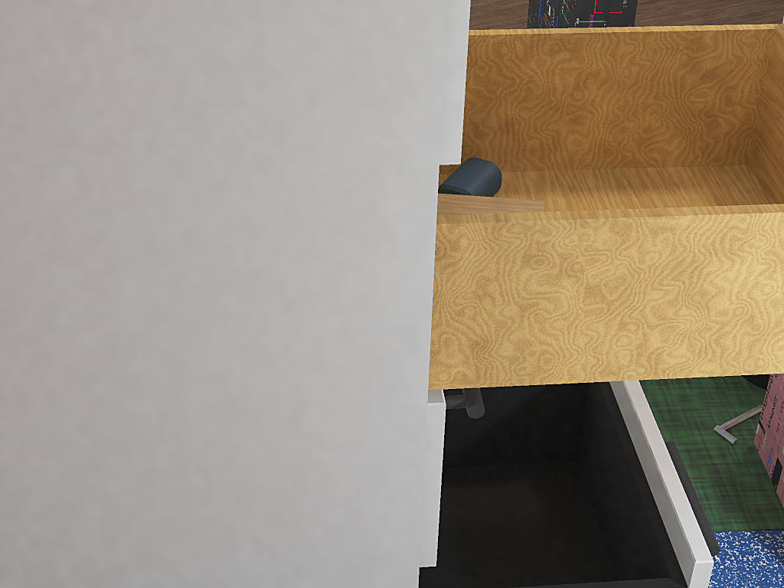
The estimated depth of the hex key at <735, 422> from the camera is 1060 millimetres.
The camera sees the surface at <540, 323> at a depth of 641 millimetres.
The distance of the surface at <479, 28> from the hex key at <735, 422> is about 2740 millimetres.
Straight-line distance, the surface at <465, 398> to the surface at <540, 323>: 131 millimetres.
